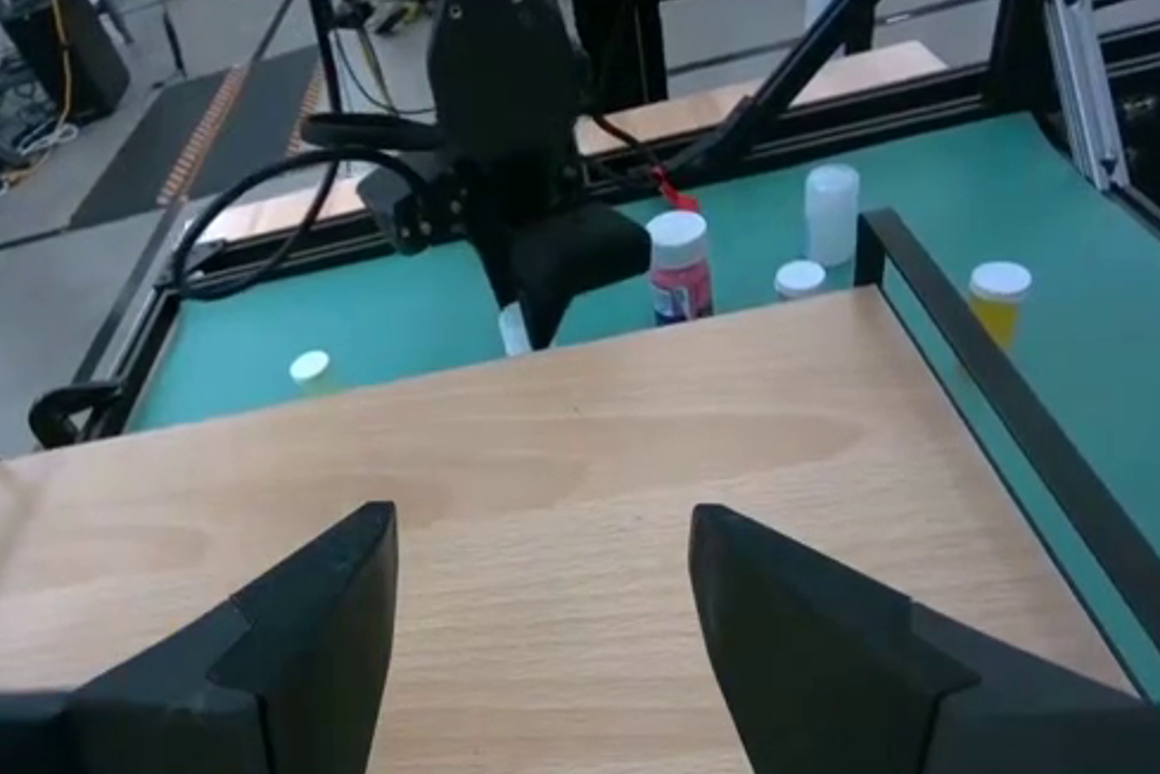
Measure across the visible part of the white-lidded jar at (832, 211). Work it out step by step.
True span ≈ 6.6 cm
Edge pixels: (832, 165), (832, 267)
Span in pixels = 267 - 165 = 102 px
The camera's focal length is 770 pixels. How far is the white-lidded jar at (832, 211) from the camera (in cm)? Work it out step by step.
Depth = focal length * true span / span in pixels = 770 * 6.6 / 102 = 49.8 cm
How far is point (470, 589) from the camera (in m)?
0.24
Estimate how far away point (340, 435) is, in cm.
30.8
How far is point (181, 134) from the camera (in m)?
3.44
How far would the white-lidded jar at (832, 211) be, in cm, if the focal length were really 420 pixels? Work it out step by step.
Depth = focal length * true span / span in pixels = 420 * 6.6 / 102 = 27.2 cm
